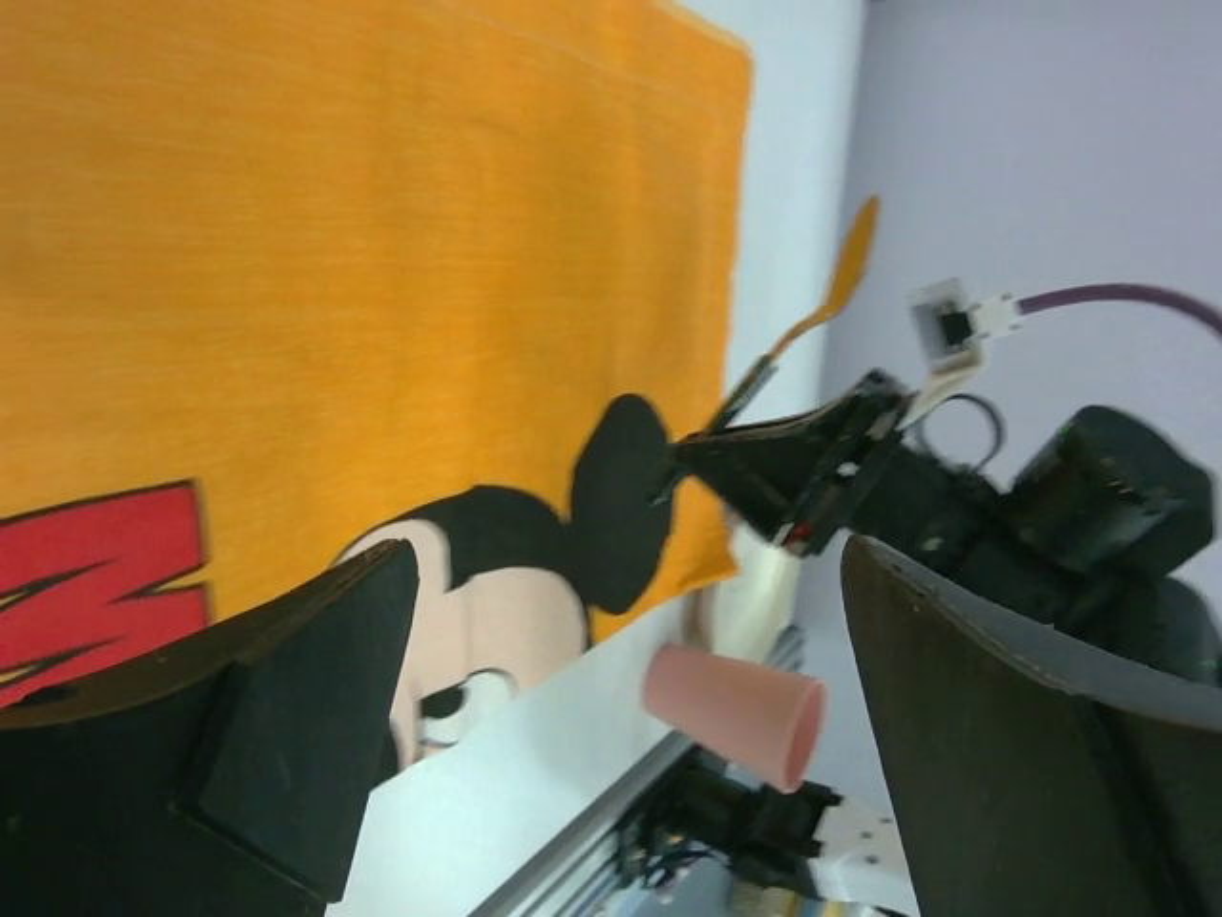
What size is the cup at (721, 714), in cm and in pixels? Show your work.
Physical size: about 14.3 cm
Opposite edges: (642, 693), (818, 740)
Size in pixels = sqrt((818 - 642)^2 + (740 - 693)^2) = 182 px
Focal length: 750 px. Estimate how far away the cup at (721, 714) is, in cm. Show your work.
Depth = focal length * physical size / size in pixels = 750 * 14.3 / 182 = 58.9 cm
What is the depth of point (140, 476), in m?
0.25
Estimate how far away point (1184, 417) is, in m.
0.68
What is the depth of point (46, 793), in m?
0.06
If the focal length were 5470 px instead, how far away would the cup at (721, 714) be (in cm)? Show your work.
Depth = focal length * physical size / size in pixels = 5470 * 14.3 / 182 = 429.8 cm
